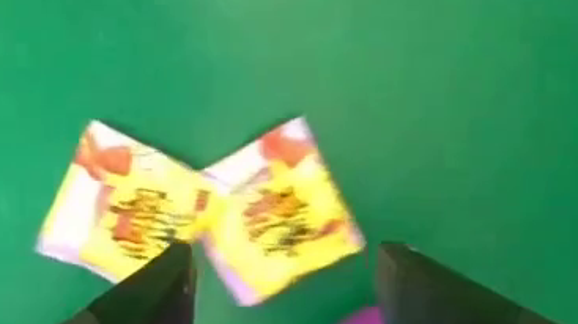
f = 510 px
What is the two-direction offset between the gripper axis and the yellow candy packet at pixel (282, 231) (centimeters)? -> right 1.0, down 6.9
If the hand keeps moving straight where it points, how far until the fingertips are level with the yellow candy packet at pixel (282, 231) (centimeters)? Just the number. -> 16.1
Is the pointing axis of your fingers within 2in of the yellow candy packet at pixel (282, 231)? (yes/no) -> No
